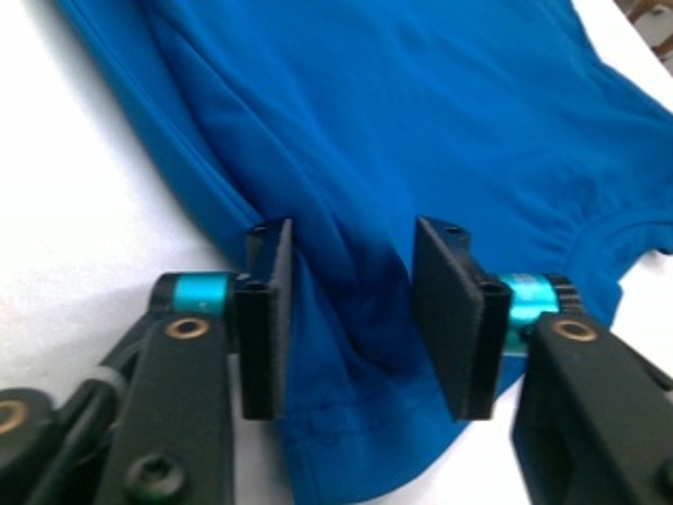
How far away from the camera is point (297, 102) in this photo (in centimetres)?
13.0

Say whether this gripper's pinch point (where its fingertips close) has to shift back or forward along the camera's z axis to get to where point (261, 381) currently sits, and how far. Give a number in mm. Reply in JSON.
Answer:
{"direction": "back", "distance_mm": 38}

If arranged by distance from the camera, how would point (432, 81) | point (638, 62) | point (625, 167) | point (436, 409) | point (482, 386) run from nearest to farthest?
1. point (482, 386)
2. point (436, 409)
3. point (432, 81)
4. point (625, 167)
5. point (638, 62)

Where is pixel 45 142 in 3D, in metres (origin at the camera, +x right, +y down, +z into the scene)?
(-0.064, -0.024, 0.097)

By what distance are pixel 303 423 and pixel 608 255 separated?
0.575 ft

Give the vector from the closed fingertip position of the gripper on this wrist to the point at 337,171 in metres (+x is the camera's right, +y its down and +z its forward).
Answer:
(-0.004, -0.029, 0.006)

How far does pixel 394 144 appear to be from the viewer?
0.16m

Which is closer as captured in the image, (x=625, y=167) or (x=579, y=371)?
(x=579, y=371)

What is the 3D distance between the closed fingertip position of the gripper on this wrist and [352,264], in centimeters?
0.7

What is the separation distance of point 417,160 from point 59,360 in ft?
0.42

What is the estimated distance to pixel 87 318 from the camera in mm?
87

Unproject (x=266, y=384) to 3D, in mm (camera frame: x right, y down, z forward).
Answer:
(-12, 22, 76)

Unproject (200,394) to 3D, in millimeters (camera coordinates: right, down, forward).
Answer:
(-17, 17, 55)

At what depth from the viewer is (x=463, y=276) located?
82 mm

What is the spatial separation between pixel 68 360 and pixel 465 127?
0.17m

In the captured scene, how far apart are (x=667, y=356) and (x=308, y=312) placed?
0.19 meters

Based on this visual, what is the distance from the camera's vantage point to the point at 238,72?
4.51 inches

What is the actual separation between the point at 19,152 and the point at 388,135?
11.1cm

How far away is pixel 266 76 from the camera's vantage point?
0.12 meters

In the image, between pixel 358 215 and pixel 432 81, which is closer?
pixel 358 215

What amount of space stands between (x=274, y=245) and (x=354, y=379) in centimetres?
3.6

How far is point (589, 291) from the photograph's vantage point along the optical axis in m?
0.19

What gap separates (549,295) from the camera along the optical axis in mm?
85

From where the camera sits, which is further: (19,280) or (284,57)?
(284,57)

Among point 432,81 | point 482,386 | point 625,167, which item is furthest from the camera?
point 625,167

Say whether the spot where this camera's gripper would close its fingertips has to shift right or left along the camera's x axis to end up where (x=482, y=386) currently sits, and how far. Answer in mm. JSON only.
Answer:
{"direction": "right", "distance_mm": 21}

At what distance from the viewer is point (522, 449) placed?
0.250ft
